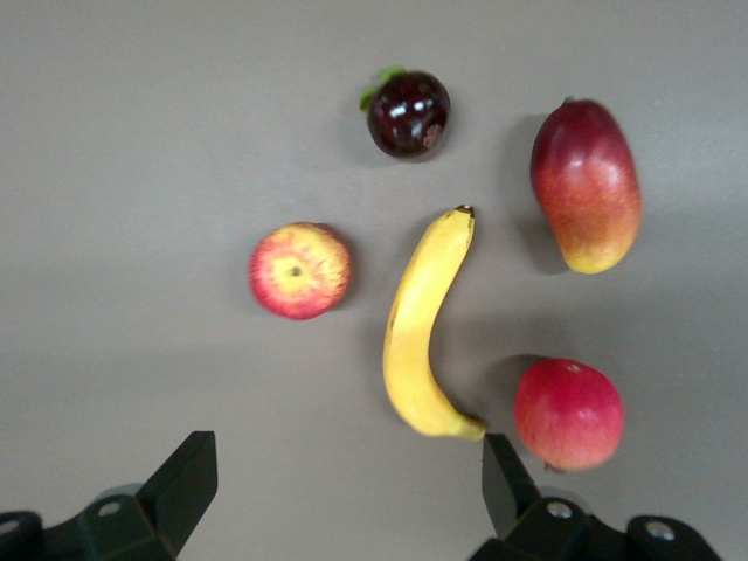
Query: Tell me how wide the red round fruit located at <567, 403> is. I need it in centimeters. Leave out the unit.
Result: 7.4
